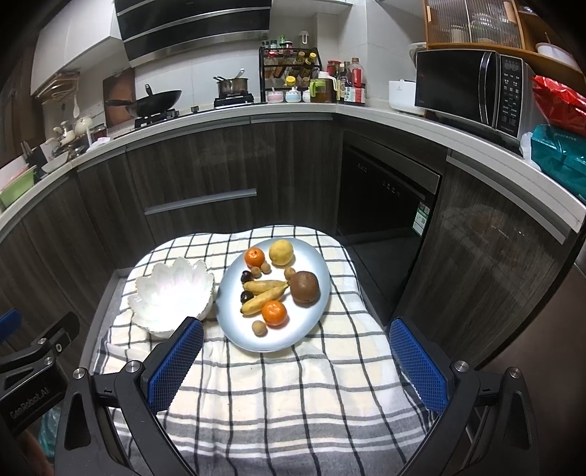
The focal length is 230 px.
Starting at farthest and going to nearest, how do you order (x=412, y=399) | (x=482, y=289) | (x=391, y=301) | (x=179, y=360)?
(x=391, y=301), (x=482, y=289), (x=412, y=399), (x=179, y=360)

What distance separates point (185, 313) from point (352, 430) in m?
0.378

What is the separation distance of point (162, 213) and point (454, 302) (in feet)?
3.965

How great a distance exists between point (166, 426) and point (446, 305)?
0.637 metres

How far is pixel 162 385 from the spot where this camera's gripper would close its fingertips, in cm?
8.5

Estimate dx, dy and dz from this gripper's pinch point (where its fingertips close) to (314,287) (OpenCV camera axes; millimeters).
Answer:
(33, 29, 290)

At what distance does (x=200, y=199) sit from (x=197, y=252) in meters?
0.505

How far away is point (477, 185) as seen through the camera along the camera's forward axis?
320 mm

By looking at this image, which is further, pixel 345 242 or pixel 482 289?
pixel 345 242

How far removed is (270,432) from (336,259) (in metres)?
0.411

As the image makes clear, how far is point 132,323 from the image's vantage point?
0.385 meters

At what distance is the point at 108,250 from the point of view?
987 mm

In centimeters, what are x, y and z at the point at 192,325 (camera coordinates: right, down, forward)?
(-5.1, 3.5, 9.7)

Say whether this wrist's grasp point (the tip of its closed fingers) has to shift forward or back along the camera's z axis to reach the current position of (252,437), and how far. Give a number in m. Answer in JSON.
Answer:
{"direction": "forward", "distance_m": 0.110}

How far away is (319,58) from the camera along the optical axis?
0.940 metres

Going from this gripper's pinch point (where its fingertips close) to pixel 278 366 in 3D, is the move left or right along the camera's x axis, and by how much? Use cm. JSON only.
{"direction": "left", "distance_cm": 3.0}

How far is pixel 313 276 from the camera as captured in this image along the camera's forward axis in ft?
1.419

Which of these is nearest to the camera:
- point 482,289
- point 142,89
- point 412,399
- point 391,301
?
point 412,399

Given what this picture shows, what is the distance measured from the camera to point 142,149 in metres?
0.751

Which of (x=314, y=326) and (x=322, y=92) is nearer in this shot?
(x=314, y=326)

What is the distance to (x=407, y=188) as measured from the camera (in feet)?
1.830

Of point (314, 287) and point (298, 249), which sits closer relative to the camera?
point (314, 287)

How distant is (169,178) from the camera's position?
0.874 m

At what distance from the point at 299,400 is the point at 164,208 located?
102.6cm

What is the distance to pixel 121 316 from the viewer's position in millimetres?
394

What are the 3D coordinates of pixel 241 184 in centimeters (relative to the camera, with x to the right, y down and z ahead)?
(-25.6, -31.1, 98.4)

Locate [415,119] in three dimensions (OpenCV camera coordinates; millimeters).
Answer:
(280, -313, 413)
